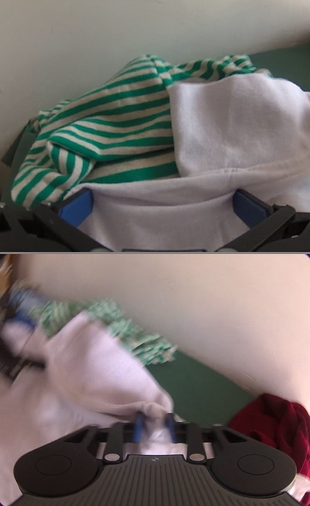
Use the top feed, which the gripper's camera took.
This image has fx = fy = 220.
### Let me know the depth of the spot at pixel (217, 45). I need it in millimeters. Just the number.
353

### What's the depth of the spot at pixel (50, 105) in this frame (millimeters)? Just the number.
350

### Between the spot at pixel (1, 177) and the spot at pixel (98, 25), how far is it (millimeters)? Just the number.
406

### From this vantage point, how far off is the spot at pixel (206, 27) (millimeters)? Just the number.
331

